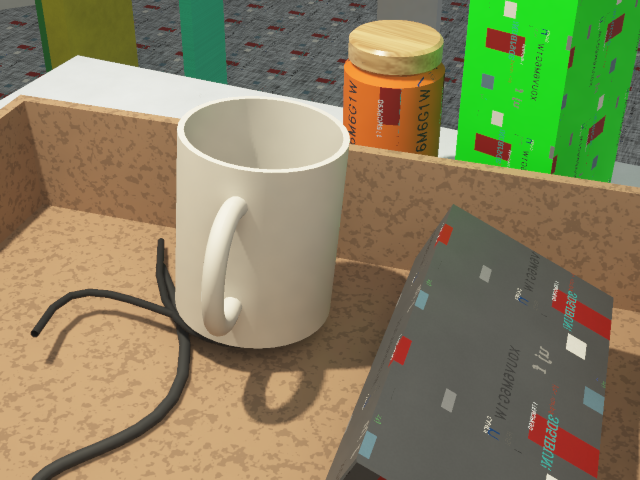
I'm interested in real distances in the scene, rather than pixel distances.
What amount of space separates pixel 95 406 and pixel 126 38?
1.953 meters

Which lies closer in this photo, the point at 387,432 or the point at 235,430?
the point at 387,432

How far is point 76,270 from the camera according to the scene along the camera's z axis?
21.54 inches

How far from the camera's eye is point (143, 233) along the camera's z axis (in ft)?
1.903

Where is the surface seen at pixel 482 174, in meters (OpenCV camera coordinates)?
(0.086, -0.035, 0.502)

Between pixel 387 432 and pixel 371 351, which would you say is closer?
pixel 387 432

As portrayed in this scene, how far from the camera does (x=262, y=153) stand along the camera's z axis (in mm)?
495

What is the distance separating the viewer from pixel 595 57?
500 mm

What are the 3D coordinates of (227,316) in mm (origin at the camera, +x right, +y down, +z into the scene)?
(-42, 35, 438)

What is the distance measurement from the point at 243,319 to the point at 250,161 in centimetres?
8.9

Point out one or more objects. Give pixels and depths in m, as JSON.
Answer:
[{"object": "mug", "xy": [265, 215], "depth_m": 0.425}]

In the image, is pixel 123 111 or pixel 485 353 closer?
pixel 485 353

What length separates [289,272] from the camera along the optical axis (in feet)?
1.463

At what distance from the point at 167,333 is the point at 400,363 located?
6.83 inches

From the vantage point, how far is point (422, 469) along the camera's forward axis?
332 millimetres

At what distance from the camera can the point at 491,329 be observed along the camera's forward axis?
1.330 feet

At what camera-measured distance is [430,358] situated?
37.6cm

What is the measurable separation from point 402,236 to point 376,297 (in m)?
0.039
